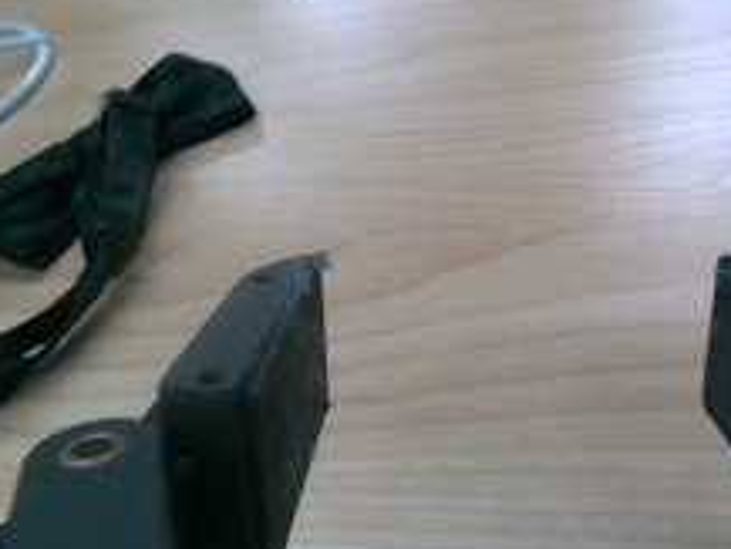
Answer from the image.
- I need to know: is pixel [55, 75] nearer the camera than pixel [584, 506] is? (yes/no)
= no
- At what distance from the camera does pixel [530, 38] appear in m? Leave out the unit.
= 0.252
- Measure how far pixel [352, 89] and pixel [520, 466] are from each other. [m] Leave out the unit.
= 0.160
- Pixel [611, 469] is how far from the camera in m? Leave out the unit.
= 0.136
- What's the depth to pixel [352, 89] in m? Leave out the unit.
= 0.259
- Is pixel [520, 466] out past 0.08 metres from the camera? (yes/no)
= yes
